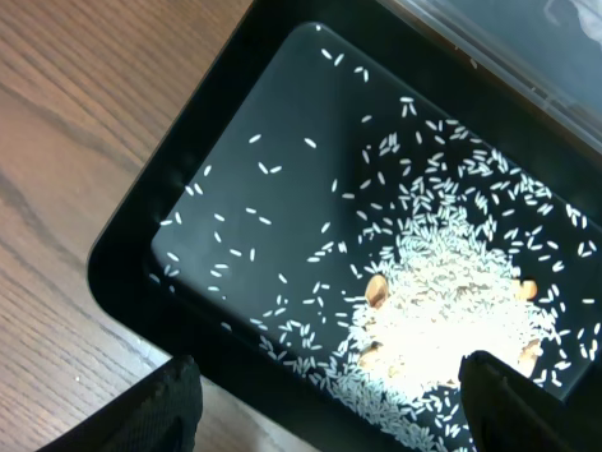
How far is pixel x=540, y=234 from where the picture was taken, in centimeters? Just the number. 22.5
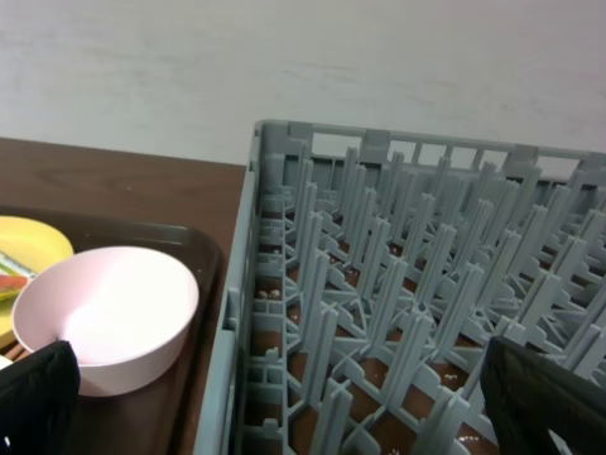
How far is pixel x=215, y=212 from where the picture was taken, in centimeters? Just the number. 47.4
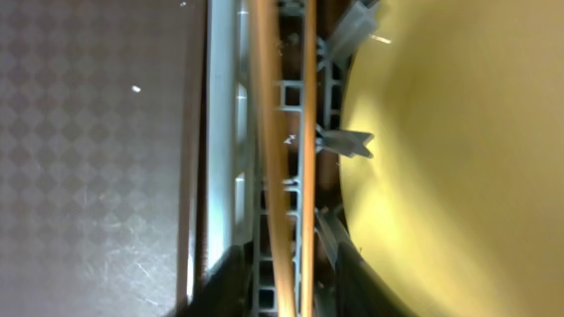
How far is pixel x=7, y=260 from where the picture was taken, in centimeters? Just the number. 22.1
